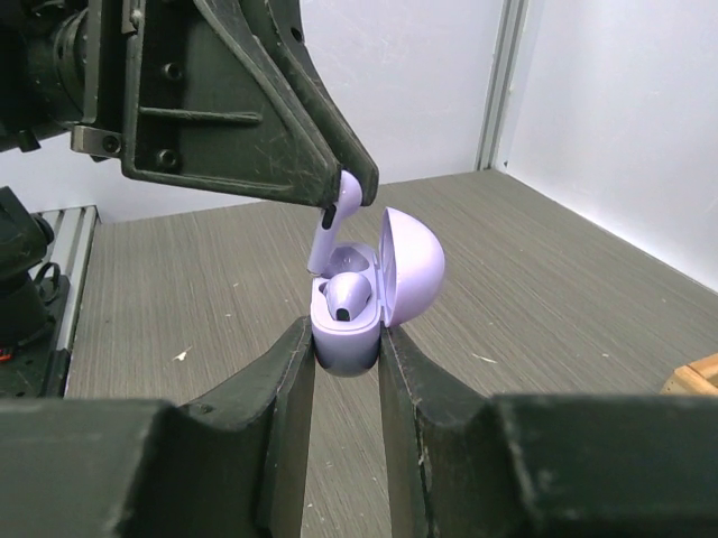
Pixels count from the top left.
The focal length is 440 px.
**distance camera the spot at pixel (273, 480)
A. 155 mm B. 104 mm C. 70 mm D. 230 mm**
C

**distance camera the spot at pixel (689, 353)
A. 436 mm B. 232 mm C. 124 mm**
A

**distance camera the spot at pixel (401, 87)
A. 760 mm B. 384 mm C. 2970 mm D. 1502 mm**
A

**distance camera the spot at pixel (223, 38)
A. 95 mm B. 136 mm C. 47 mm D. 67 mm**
B

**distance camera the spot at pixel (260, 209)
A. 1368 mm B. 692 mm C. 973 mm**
B

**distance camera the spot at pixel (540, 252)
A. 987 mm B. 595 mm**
B

